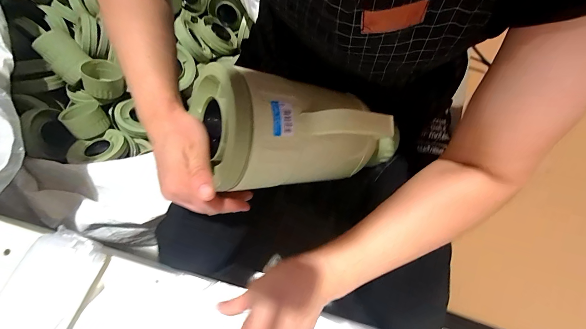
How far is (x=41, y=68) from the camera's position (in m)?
0.75

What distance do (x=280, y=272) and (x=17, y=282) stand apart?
348mm

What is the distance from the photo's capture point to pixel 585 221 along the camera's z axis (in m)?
0.40

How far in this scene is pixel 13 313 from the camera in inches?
13.24

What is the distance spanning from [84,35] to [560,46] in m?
1.00

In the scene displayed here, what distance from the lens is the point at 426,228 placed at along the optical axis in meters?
0.28

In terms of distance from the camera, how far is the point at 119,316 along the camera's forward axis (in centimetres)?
37.3

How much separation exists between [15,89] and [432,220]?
961mm

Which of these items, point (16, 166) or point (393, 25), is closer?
point (393, 25)

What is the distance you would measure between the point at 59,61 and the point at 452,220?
0.99 meters

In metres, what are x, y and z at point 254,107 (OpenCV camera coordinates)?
(-0.036, -0.052, 0.248)

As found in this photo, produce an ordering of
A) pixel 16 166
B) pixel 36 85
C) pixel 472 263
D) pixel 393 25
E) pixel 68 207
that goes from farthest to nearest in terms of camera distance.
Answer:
pixel 36 85, pixel 68 207, pixel 472 263, pixel 16 166, pixel 393 25

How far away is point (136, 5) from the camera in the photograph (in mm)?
310

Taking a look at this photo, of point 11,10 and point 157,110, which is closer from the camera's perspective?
point 157,110

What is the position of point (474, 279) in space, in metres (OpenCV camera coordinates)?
(0.342, 0.218, 0.506)

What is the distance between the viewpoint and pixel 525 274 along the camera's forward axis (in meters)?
0.44

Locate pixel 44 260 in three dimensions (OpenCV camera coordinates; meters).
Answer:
(-0.328, 0.127, 0.355)

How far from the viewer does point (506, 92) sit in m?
0.22

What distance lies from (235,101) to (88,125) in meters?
0.68

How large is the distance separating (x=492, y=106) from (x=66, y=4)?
3.767 feet

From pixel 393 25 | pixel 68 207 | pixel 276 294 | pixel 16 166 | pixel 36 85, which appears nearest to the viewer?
pixel 393 25

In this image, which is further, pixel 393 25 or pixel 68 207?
pixel 68 207

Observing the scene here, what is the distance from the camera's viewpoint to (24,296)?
34.2cm
